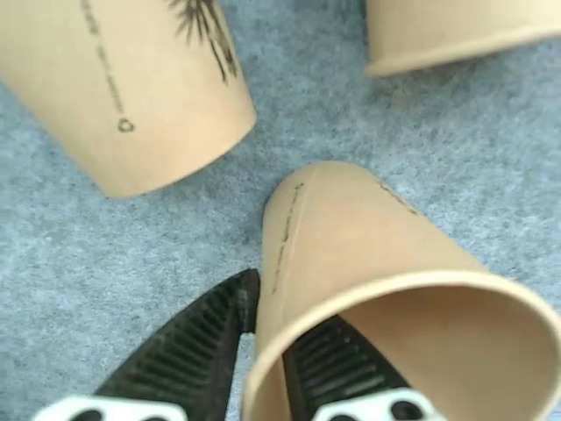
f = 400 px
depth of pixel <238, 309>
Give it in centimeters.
About 11.5 centimeters
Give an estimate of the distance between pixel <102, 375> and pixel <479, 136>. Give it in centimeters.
About 21.8 centimeters
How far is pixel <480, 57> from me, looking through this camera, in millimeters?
About 148 millimeters
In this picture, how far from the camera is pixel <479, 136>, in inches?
About 6.3 inches
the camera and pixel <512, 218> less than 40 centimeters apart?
Yes
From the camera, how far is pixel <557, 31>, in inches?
About 3.3 inches
